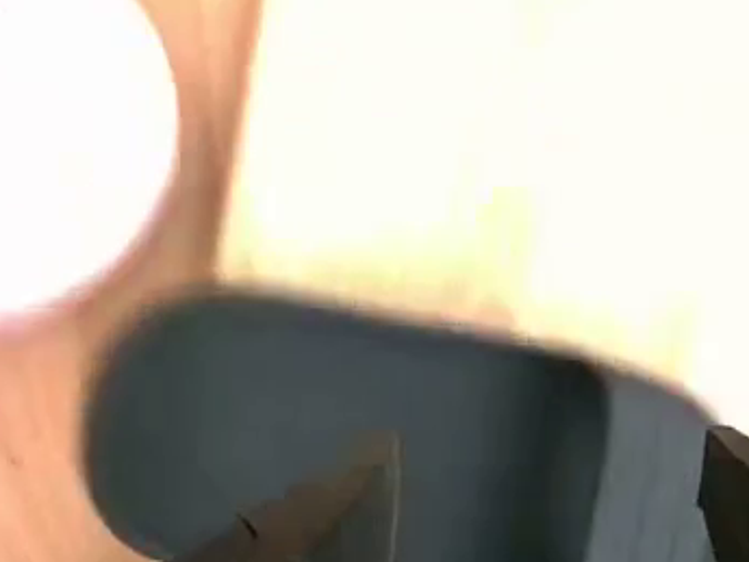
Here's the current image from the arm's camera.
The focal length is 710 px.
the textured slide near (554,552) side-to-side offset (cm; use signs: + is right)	1.4
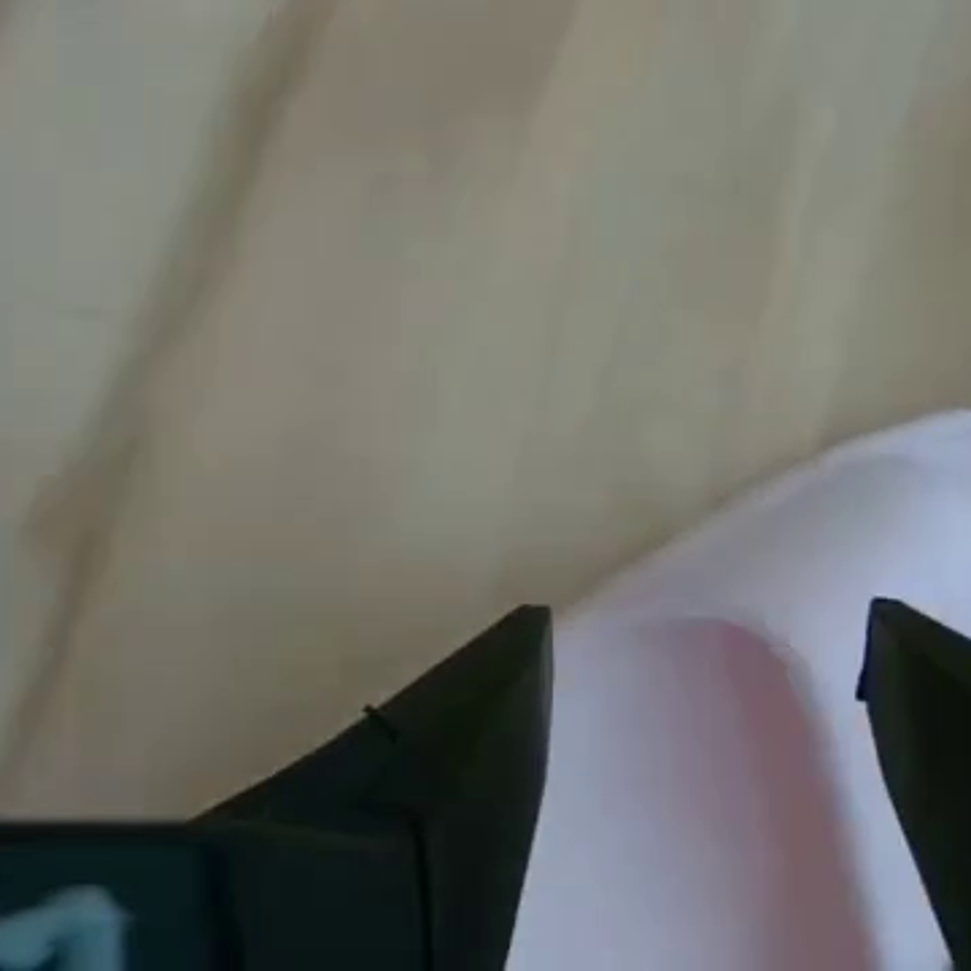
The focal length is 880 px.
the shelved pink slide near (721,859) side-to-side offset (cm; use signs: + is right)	1.0
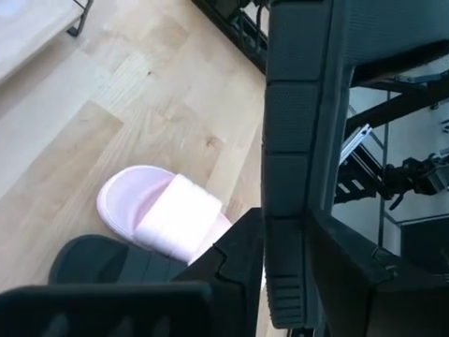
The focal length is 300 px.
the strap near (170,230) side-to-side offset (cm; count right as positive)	-11.2
